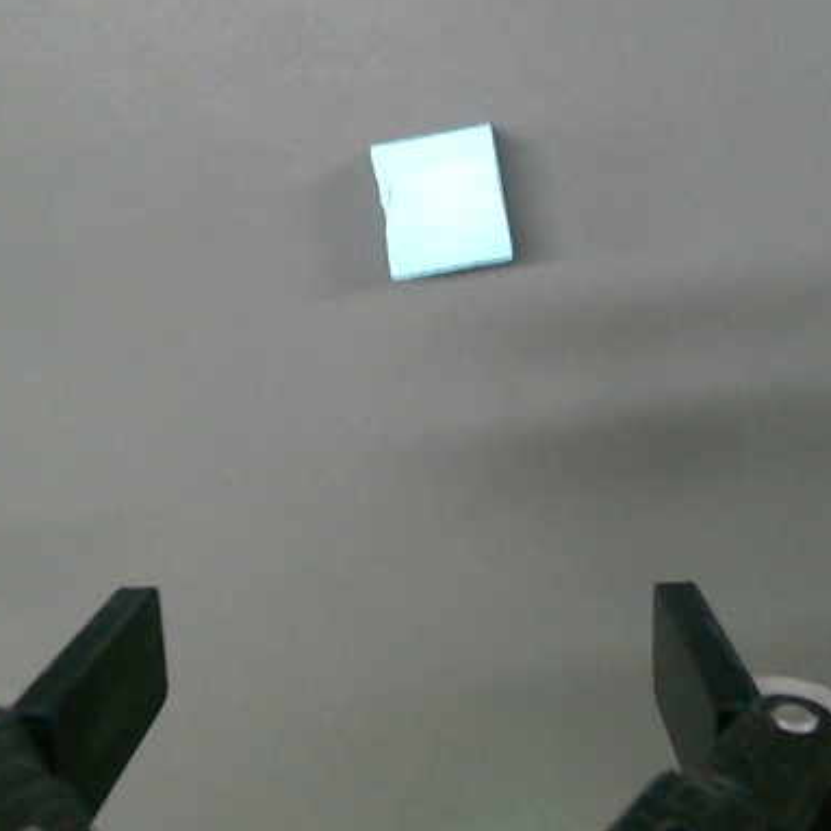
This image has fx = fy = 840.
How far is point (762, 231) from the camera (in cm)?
45.2
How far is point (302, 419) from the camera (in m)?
0.483
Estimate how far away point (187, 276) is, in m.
0.465
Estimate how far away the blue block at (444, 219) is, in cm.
39.5
